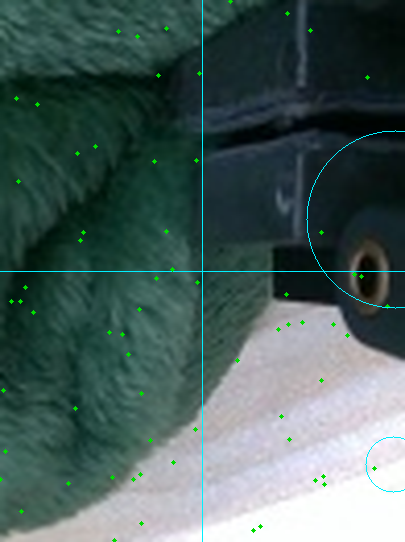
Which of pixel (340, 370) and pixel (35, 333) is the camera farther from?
pixel (340, 370)
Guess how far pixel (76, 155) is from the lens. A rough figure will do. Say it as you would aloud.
ninety-one millimetres
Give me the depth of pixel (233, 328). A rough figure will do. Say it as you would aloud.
one hundred one millimetres
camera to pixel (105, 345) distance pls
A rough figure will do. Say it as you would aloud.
ninety millimetres
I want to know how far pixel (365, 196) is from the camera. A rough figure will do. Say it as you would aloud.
seventy-seven millimetres
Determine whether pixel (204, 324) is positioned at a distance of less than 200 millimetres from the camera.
yes
